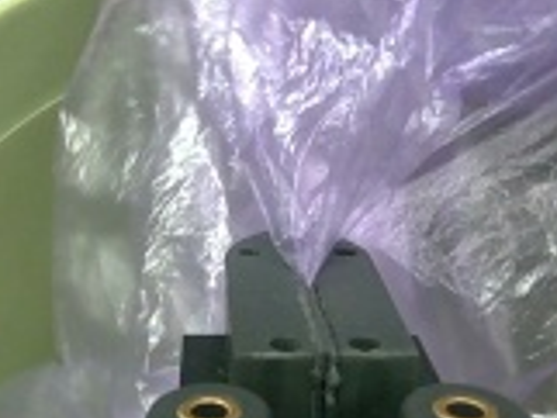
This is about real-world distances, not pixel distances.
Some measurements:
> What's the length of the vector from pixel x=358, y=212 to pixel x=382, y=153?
1 cm
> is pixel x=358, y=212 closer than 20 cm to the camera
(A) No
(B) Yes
(B)
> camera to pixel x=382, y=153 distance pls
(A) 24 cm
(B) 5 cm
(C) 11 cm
(C)
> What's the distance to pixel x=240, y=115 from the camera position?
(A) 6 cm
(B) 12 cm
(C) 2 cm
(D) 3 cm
(B)
